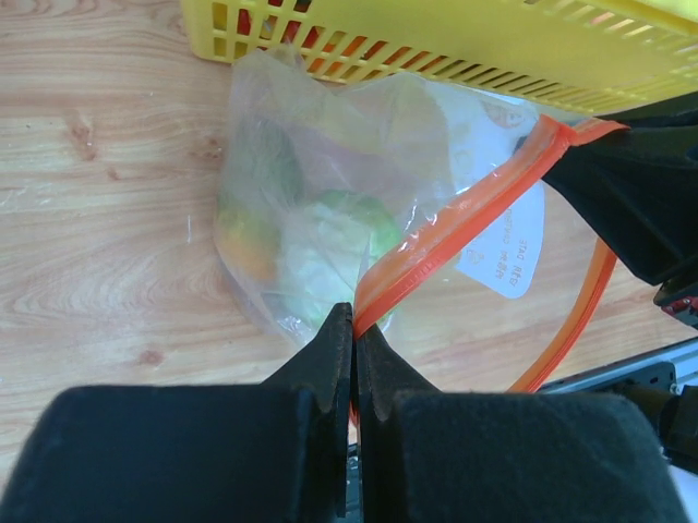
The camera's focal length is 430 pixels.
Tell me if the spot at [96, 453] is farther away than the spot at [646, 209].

no

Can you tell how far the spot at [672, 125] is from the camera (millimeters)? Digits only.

144

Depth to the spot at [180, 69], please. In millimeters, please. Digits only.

334

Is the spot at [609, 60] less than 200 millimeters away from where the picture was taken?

no

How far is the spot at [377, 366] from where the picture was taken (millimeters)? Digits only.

93

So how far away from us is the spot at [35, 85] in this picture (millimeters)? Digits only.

299

